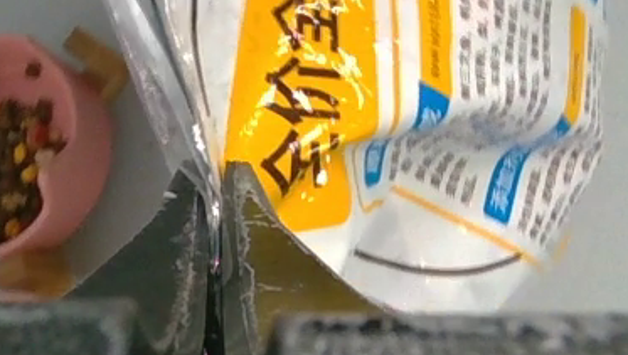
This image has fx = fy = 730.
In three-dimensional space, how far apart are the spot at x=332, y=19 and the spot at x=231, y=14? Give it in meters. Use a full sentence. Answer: The distance separating the spot at x=332, y=19 and the spot at x=231, y=14 is roughly 0.027 m.
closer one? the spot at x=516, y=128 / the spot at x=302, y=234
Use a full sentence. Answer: The spot at x=516, y=128 and the spot at x=302, y=234 differ in depth, and the closer of them is the spot at x=302, y=234.
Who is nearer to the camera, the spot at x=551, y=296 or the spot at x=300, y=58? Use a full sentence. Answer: Between the spot at x=551, y=296 and the spot at x=300, y=58, the lens is nearest to the spot at x=300, y=58.
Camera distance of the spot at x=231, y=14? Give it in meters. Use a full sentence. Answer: Relative to the camera, the spot at x=231, y=14 sits at a depth of 0.140 m.
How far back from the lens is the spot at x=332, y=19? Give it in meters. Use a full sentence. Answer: As far as I can tell, the spot at x=332, y=19 is 0.158 m from the camera.
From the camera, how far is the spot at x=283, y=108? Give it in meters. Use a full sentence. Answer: The camera sees the spot at x=283, y=108 at a depth of 0.146 m.
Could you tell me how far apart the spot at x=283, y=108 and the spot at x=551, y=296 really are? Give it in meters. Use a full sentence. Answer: The 3D distance between the spot at x=283, y=108 and the spot at x=551, y=296 comes to 0.251 m.
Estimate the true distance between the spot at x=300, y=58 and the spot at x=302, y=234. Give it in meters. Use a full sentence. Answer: Between the spot at x=300, y=58 and the spot at x=302, y=234, the distance is 0.036 m.
